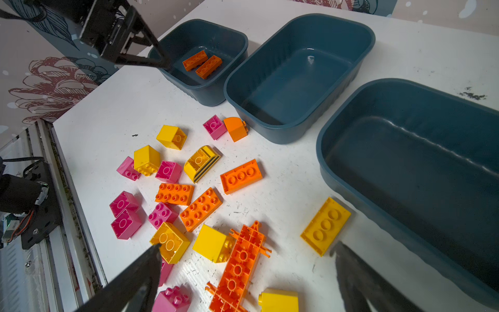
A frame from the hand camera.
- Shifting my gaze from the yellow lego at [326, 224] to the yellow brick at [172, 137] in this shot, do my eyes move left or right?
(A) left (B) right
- A
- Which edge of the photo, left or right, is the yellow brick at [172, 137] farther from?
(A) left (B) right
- B
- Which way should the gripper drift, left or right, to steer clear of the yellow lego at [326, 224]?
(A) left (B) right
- A
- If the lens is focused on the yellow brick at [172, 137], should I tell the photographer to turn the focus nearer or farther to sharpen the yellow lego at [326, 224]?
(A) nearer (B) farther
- A
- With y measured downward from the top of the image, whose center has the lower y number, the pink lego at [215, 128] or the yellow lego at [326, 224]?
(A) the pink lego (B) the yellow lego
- A
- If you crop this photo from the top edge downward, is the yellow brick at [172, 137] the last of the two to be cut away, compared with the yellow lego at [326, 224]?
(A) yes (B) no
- B
